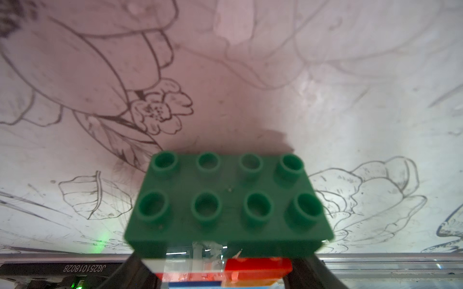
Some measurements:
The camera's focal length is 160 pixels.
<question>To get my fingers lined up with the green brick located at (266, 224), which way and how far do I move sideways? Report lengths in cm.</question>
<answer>1.4 centimetres right</answer>
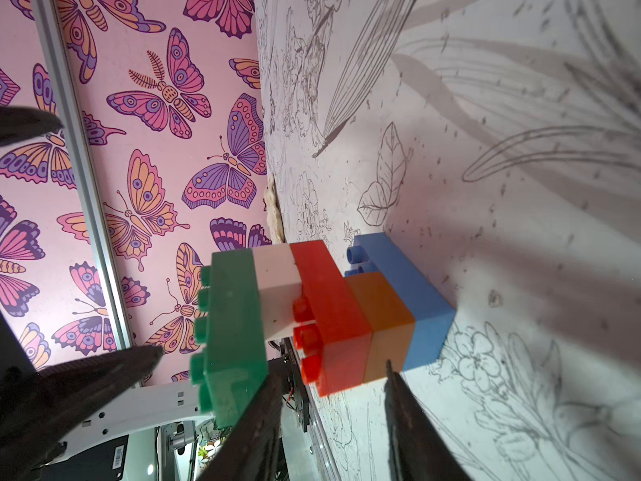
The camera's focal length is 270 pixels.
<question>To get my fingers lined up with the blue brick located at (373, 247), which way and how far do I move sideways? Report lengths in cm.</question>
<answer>2.2 centimetres right</answer>
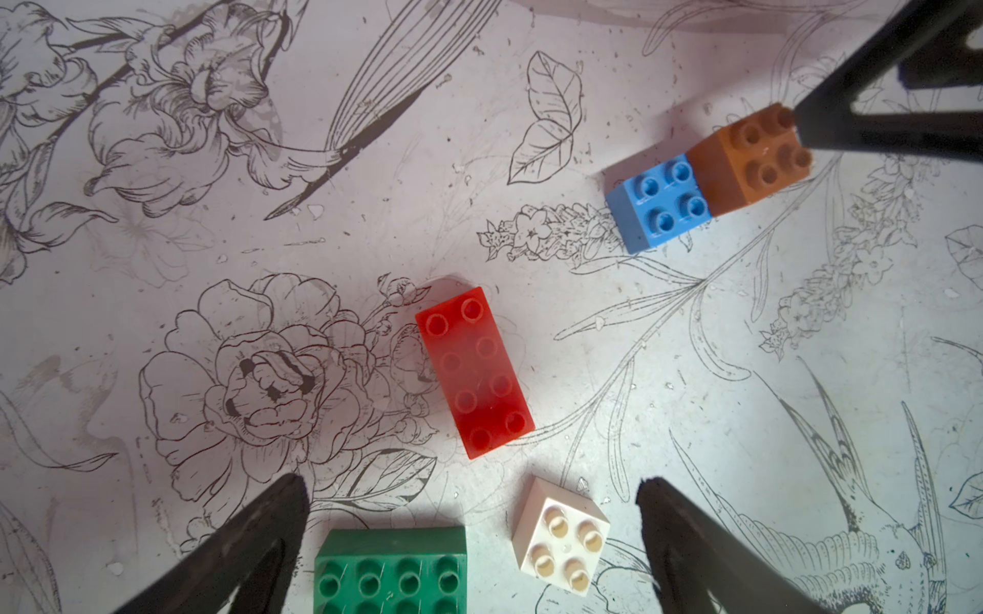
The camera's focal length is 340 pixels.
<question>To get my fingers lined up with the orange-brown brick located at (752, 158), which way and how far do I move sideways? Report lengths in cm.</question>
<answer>11.3 centimetres right</answer>
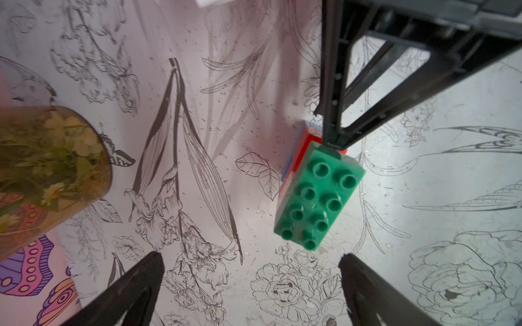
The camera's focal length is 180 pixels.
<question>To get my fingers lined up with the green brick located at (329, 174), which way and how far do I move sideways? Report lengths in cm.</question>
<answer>4.3 centimetres right</answer>
